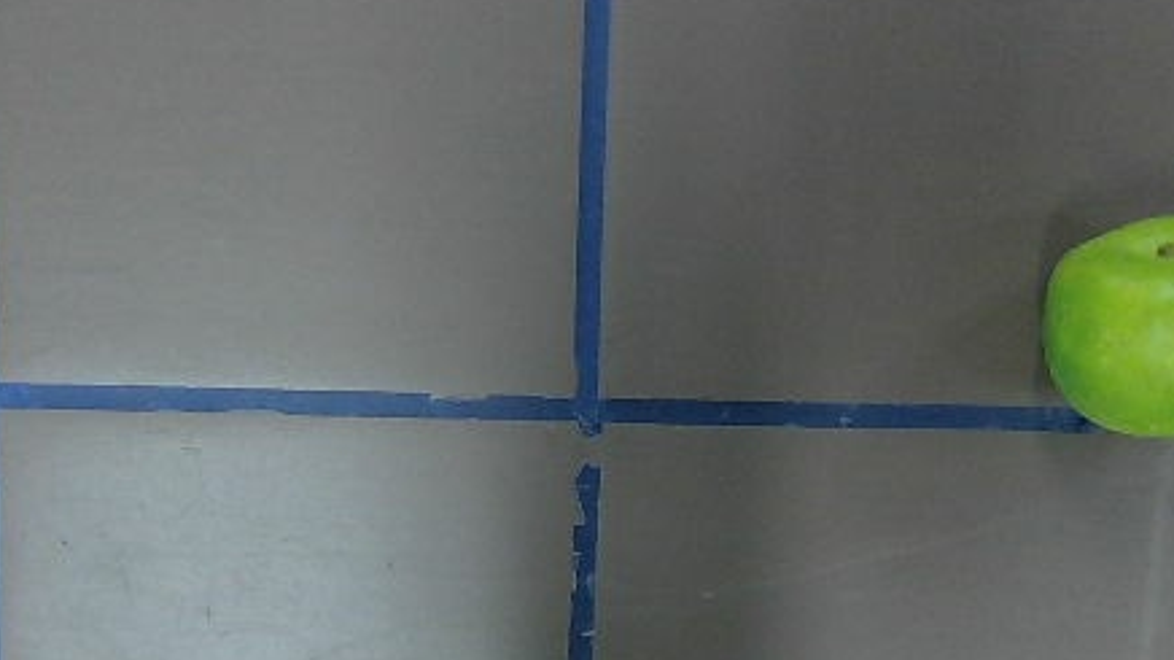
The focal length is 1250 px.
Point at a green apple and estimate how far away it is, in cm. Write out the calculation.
Position in the image: (1169, 321)
Opposite edges: (1168, 216), (1168, 435)
Size in pixels = 435 - 216 = 219 px
True size ~ 8.2 cm
Distance = focal length * true size / size in pixels = 1250 * 8.2 / 219 = 46.8 cm
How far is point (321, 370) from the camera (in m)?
0.492
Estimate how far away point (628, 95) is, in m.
0.481
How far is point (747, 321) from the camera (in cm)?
49.3
